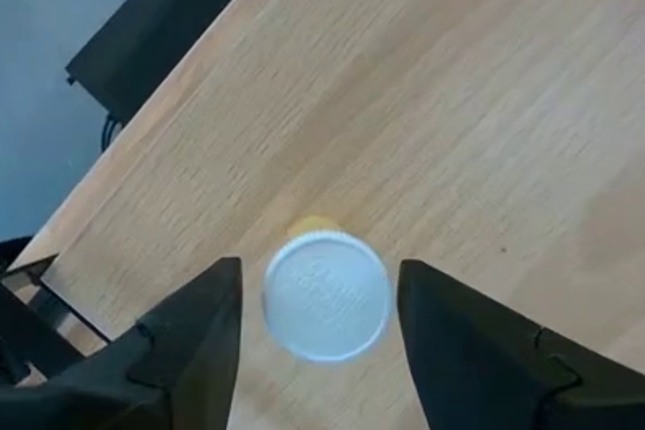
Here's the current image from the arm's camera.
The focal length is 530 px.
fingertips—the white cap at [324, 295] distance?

about 0.5 centimetres

